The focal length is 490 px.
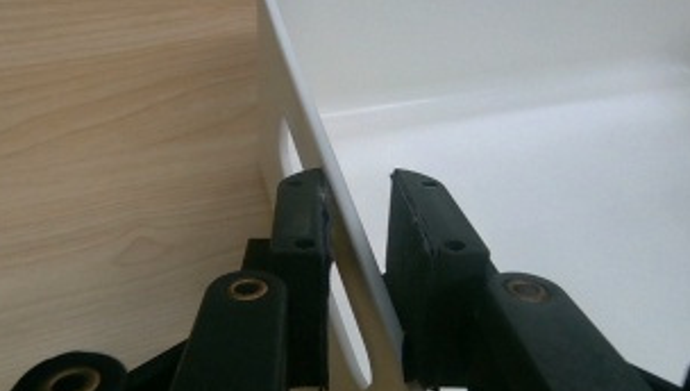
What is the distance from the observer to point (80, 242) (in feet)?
0.570

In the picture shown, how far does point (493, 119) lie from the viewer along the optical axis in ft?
0.802

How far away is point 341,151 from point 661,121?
0.170m

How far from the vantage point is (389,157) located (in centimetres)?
22.1

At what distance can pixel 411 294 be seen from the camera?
82mm

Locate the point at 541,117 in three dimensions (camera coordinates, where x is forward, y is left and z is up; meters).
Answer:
(0.251, -0.097, 0.039)

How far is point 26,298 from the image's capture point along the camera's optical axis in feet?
0.524

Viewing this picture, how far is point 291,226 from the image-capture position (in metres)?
0.084

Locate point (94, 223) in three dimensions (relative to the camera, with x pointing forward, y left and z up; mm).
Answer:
(179, 95, -11)

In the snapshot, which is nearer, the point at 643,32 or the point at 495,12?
the point at 495,12

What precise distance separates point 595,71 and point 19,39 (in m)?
0.288

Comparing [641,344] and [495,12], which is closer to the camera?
[641,344]

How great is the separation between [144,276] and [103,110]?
81 mm

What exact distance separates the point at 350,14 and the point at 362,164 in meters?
0.062

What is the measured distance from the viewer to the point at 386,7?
0.201 m

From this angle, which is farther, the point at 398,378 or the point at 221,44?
the point at 221,44

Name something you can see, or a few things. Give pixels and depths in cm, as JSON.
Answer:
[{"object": "bin wall", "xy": [534, 71], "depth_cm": 25.4}]

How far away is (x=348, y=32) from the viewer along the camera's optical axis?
203mm
